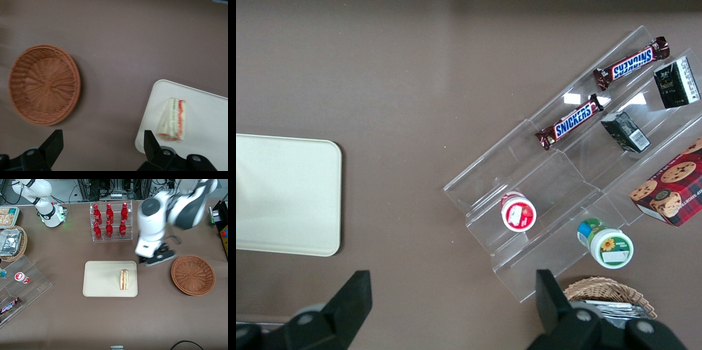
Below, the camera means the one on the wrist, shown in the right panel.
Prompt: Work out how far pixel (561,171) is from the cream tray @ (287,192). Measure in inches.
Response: 23 in

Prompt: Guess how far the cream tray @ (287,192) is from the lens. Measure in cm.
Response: 64 cm

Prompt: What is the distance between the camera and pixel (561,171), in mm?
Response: 600 mm

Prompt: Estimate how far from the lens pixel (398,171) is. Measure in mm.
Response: 618 mm

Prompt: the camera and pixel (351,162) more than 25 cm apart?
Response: yes

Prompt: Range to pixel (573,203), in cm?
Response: 60 cm

